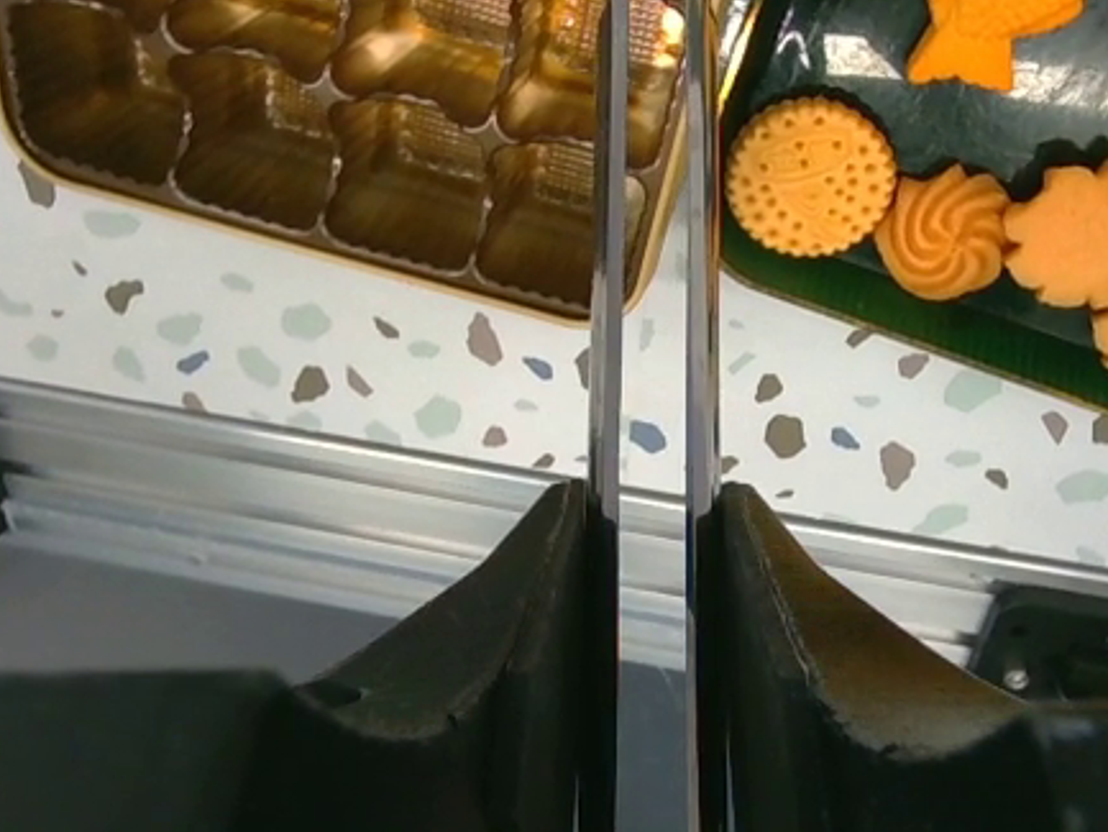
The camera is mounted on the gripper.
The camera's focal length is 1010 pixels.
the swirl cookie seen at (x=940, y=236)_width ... 3.6 cm
